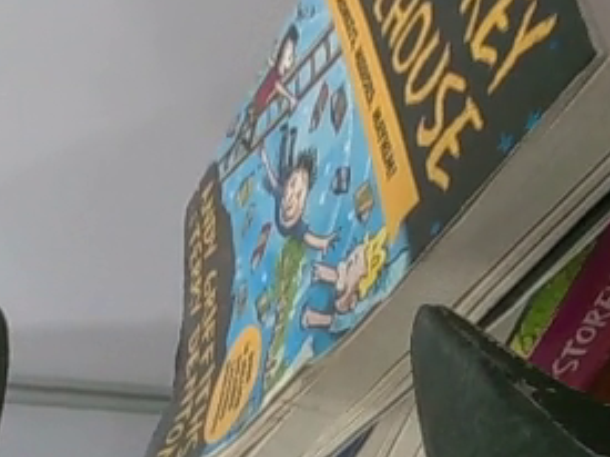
- the point at 435,376 observed depth: 0.134 m
- the point at 94,411 observed depth: 1.129 m
- the point at 322,78 observed depth: 0.217 m
- the point at 45,242 observed depth: 0.758 m
